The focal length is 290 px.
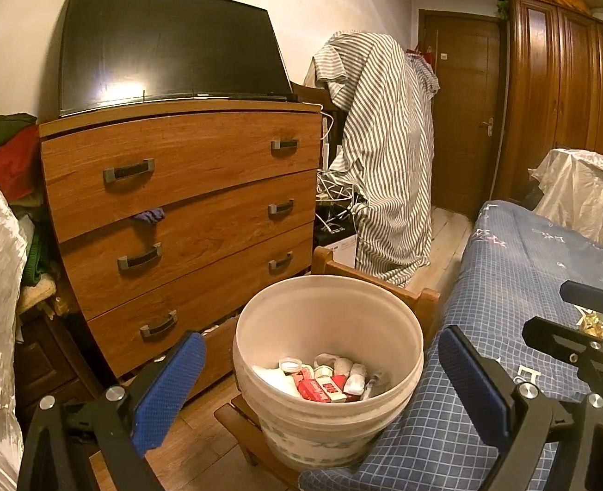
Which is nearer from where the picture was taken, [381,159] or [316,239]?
[316,239]

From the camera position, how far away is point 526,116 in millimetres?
1413

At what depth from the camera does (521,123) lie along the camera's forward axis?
145.6 centimetres

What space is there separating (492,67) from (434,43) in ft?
2.02

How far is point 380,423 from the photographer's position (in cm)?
25.3

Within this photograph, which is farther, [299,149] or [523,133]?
[523,133]

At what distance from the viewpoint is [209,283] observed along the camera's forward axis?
0.69m

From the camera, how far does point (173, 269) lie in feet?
1.94

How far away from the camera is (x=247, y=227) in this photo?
0.74 meters

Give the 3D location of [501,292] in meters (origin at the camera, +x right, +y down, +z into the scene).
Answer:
(0.407, 0.092, 0.469)

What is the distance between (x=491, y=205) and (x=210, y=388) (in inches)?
51.14

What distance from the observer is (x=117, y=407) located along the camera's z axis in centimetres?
6.0

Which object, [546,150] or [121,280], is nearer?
[121,280]

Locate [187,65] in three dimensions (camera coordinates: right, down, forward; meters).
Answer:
(-0.342, -0.522, 0.658)

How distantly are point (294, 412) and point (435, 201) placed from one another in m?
2.72

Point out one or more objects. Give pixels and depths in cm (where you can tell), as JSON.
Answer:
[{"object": "small gold wrapper", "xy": [591, 321]}, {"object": "white bucket", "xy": [327, 333], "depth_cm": 47.3}, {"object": "striped shirt", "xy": [385, 157], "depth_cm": 128.3}, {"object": "door", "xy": [464, 110], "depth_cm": 209.8}, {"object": "TV", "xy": [168, 46], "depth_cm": 60.5}, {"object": "wooden dresser", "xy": [181, 208], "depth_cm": 56.6}]

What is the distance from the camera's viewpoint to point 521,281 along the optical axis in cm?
50.5

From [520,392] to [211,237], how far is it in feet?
2.17
